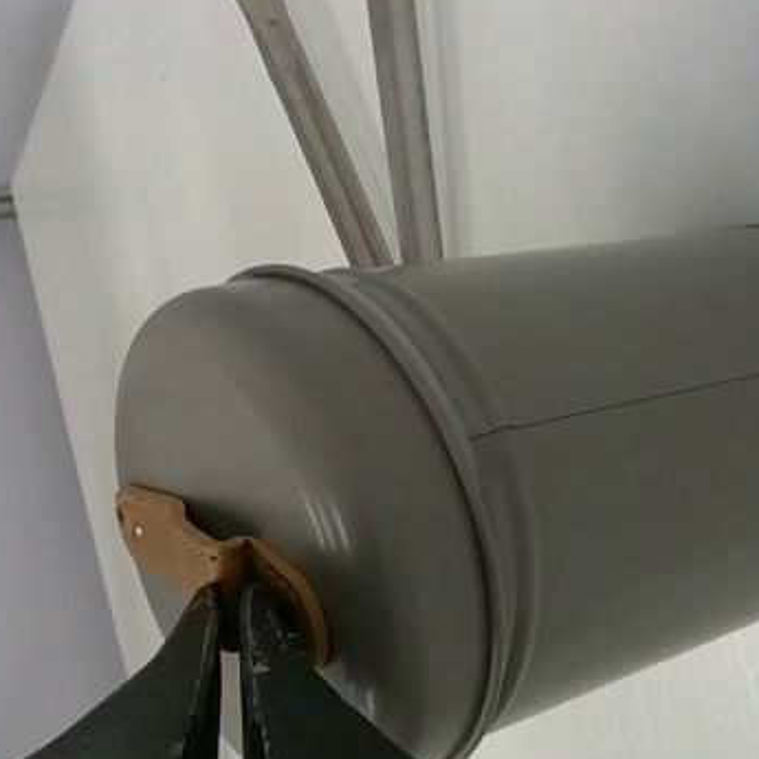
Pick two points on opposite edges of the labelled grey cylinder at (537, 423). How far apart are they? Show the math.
Actual size: about 8.6 cm
Edges: (523, 253), (560, 700)
Size in the image = sqrt((560 - 523)^2 + (700 - 253)^2) = 449 px
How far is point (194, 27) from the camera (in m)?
0.500
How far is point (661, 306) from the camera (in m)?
0.165
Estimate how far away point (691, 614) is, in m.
0.162
